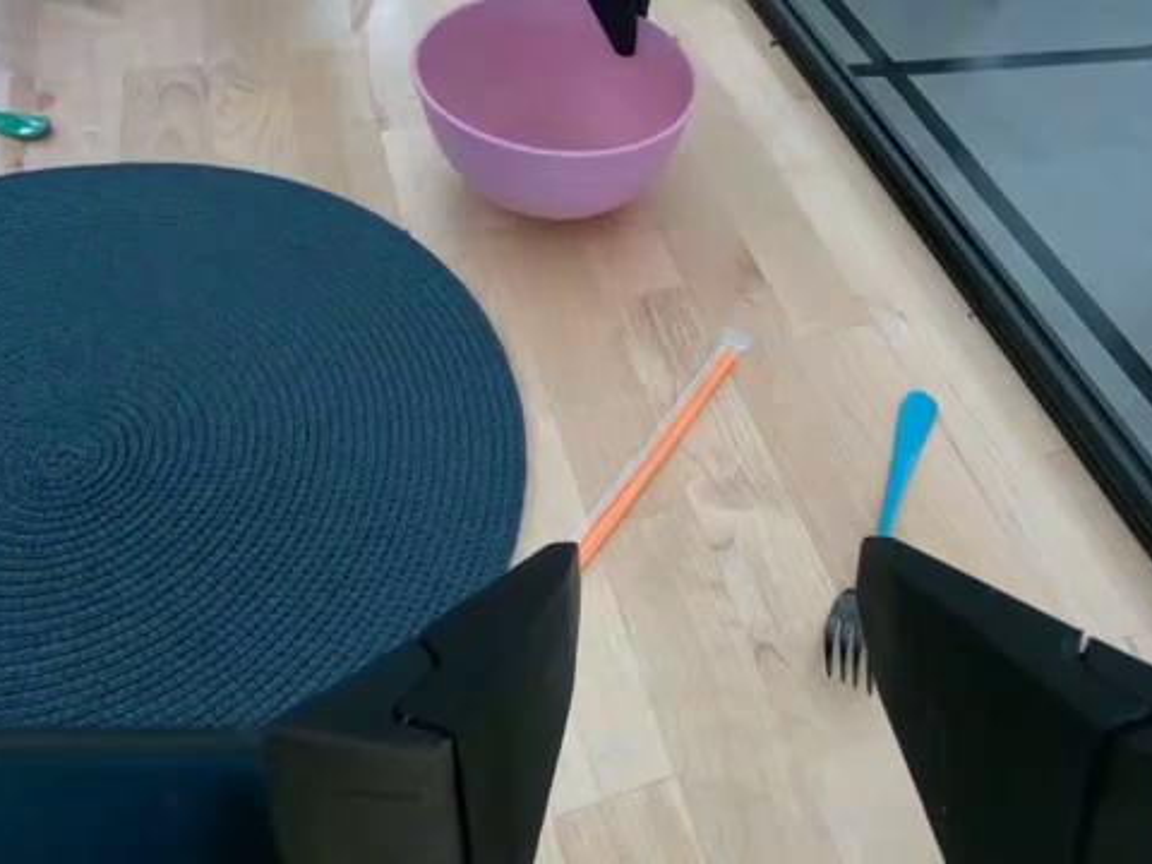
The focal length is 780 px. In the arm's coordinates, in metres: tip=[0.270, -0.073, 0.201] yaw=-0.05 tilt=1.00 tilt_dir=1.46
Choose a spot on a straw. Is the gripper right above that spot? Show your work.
Straw: pixel (658, 452)
Spot straight below the gripper: (615, 834)
Gap right in the image ≈ 0.016 m
Gap up in the image ≈ 0.163 m
Image right, in the arm's axes = (cos(yaw), sin(yaw)) = (cos(-0.05), sin(-0.05)) = (0.999, -0.050)
Image up, in the arm's axes = (-sin(yaw), cos(yaw)) = (0.050, 0.999)
Move = gap right * image right + gap up * image up = 0.016 * (0.999, -0.050) + 0.163 * (0.050, 0.999) = (0.024, 0.162) m
New position = tip + move = (0.270, -0.073) + (0.024, 0.162) = (0.294, 0.089) m
Length of the move = sqrt(0.024^2 + 0.162^2) = 0.164 m
Lined up (within 0.02 m)? 0.164 >= 0.02, so no
